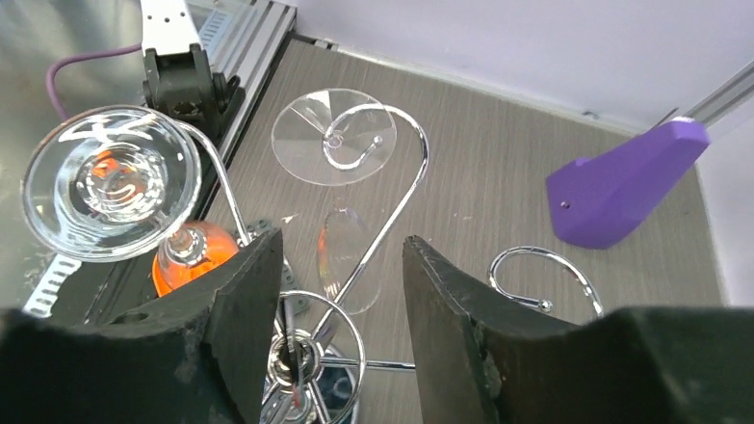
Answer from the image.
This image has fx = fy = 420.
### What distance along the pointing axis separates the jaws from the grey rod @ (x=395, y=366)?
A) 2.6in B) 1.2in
A) 2.6in

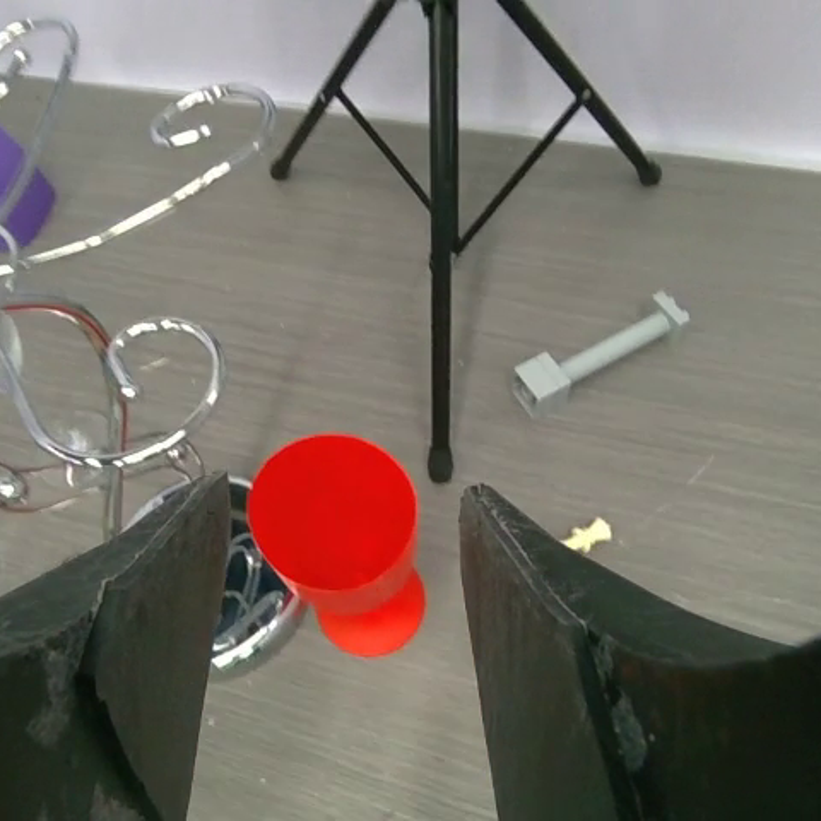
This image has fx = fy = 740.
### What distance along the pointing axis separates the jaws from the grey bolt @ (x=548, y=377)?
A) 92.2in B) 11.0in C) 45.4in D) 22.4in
B) 11.0in

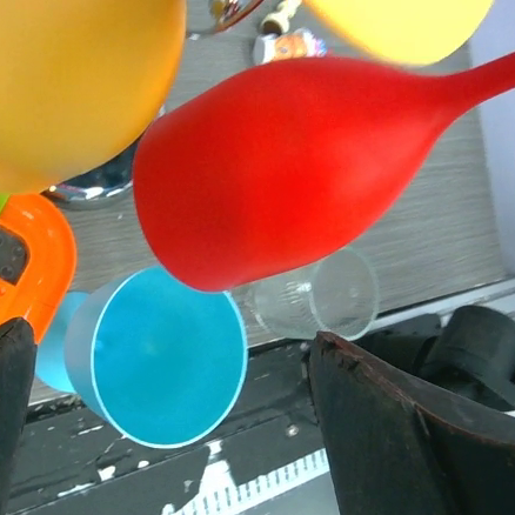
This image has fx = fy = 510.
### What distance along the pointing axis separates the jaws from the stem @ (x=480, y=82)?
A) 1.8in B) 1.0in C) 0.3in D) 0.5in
A) 1.8in

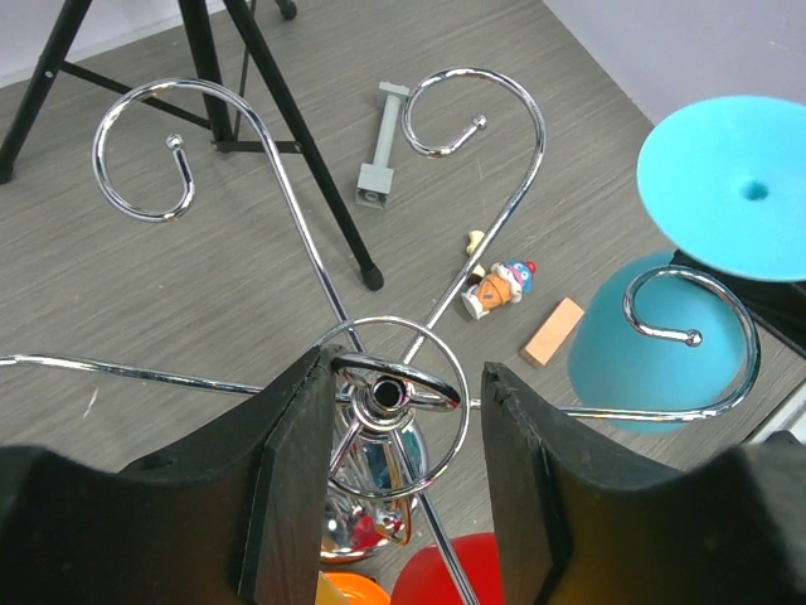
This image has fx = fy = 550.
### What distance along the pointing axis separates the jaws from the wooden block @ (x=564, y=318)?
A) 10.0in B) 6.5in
A) 10.0in

